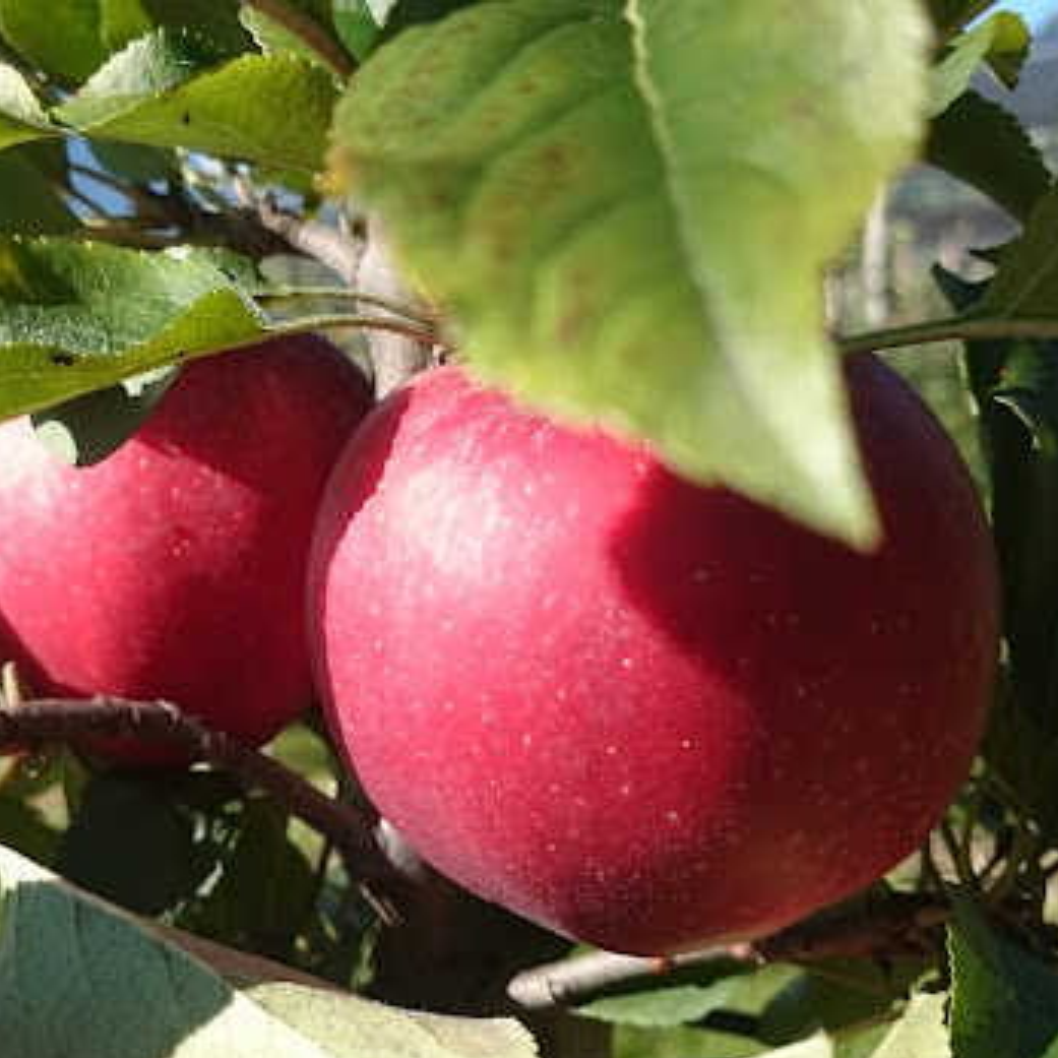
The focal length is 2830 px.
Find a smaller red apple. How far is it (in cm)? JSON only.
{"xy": [157, 544], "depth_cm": 42.7}
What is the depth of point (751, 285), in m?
0.261
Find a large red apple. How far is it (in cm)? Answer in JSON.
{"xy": [644, 663], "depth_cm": 35.0}
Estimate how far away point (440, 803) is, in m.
0.372
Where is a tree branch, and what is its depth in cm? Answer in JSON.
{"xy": [129, 721], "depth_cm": 41.5}
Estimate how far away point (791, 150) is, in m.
0.268
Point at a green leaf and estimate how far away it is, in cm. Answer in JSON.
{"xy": [32, 358], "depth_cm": 35.5}
